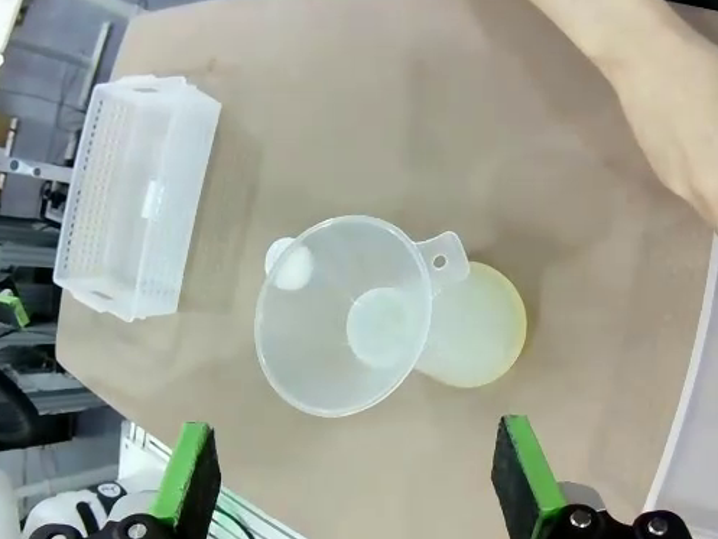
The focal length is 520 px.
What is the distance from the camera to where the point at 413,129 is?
1.593ft

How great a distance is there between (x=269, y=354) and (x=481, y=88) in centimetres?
32.2

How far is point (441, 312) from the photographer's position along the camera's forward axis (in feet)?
1.02

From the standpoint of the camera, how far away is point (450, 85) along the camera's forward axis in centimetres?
47.1

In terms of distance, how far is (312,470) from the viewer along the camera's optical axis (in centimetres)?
50.8

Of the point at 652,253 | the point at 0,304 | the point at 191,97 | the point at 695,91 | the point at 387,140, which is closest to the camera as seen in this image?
the point at 695,91

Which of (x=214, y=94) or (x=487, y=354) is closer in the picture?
(x=487, y=354)

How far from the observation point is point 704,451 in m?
0.33

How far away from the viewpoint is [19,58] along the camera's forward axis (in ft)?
9.93

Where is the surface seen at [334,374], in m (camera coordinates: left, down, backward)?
(0.013, 0.056, -0.278)

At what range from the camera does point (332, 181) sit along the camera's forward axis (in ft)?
1.72

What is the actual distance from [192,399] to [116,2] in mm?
1515

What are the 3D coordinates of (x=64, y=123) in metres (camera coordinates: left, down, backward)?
(1.634, -0.838, -2.555)

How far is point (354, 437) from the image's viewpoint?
0.49 meters

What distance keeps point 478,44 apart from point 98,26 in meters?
2.80

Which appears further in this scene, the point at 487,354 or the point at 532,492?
the point at 487,354

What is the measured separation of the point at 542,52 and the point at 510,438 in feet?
1.32

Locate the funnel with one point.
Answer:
(341, 314)
